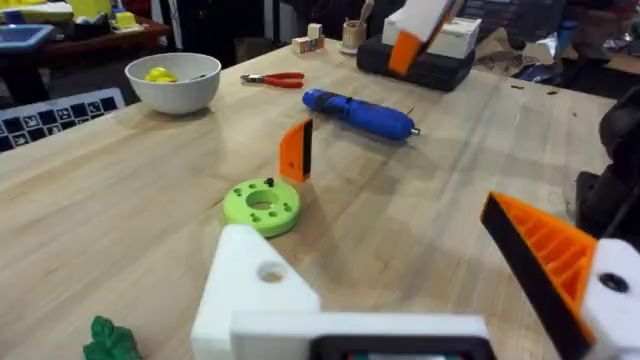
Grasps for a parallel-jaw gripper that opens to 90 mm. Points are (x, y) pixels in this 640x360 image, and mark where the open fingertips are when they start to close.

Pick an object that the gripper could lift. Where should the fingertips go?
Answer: [[275, 140], [317, 142]]

